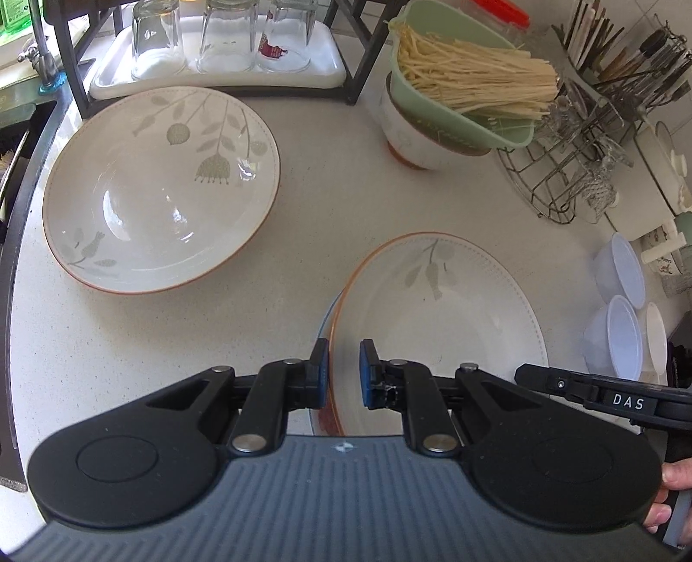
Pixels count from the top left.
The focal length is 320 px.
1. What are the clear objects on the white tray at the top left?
They are drinking glasses.
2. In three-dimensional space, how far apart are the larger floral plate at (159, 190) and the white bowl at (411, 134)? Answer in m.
Between the larger floral plate at (159, 190) and the white bowl at (411, 134), the distance is 0.204 metres.
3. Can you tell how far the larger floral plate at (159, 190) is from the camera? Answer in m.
From the viewpoint of this photo, the larger floral plate at (159, 190) is 0.218 metres away.
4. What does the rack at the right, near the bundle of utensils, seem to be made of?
It seems to be made of metal wire.
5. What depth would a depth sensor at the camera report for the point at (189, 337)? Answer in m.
The range from the camera to the point at (189, 337) is 0.192 metres.
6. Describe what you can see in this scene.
A dark gripper reaches over a light kitchen counter, with its jaws at the edge of a plate decorated with a plant pattern. Another decorated dish sits to the left, and upturned glasses stand on a white tray behind it. Toward the back right are a green container of pale strips that look like noodles, a wire rack and a bunch of utensils.
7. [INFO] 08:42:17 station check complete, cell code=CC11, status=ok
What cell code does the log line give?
The cell code is CC11.
